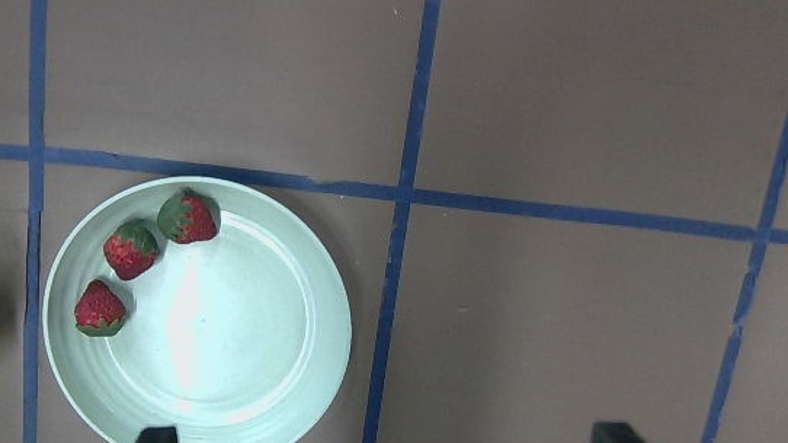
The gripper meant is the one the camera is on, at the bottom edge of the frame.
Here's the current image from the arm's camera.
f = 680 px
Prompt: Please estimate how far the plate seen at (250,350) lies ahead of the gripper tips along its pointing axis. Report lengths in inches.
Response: Approx. 11.1 in.

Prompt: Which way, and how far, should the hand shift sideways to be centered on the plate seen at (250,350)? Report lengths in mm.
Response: That's 74 mm to the left.

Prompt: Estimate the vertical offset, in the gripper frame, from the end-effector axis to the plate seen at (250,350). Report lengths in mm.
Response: Move the gripper 71 mm down.

